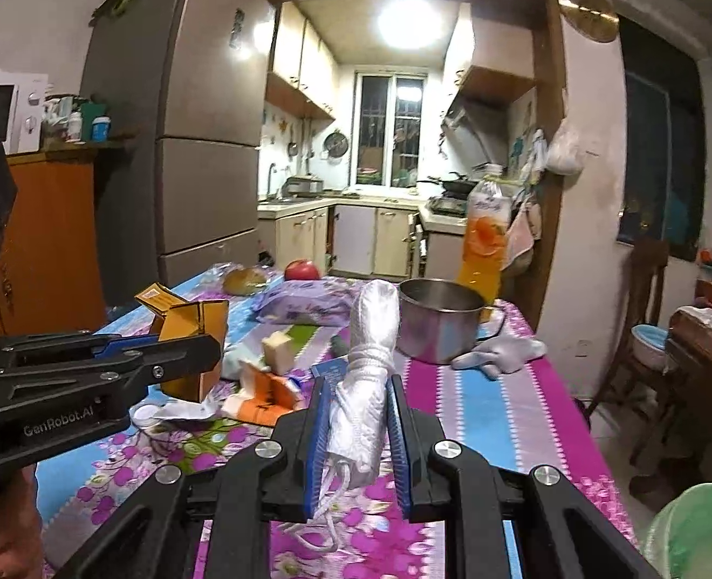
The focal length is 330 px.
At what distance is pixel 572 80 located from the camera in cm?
103.7

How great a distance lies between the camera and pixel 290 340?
0.408 m

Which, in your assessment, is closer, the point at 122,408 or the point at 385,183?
the point at 122,408

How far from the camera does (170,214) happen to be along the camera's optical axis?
2.781ft

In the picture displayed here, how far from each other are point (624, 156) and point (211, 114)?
1763 millimetres

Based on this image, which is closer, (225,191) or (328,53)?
(225,191)

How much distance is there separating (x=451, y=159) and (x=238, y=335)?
3291 mm

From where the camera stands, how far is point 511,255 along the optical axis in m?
1.421

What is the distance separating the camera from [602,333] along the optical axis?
135.4cm

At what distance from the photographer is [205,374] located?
15.1 centimetres

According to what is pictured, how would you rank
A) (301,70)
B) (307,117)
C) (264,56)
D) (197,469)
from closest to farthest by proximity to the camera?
(197,469) → (264,56) → (301,70) → (307,117)

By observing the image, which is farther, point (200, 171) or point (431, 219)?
point (431, 219)

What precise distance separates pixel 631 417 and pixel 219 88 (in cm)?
243.8

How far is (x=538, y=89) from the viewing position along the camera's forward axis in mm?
1276

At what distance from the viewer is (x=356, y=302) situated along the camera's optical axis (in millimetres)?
142

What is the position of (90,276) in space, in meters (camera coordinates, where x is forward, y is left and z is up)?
(0.790, 0.832, 0.050)

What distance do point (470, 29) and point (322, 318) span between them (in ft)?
5.902

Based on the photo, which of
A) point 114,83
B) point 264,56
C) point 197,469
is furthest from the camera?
point 264,56

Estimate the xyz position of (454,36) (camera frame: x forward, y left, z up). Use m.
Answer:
(1.875, -0.736, 1.920)

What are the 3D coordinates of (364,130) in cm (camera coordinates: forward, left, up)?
(341.6, -9.1, 178.7)

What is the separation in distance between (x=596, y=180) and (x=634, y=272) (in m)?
0.475

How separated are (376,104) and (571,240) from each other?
2845mm

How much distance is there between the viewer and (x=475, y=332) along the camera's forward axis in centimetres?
46.2
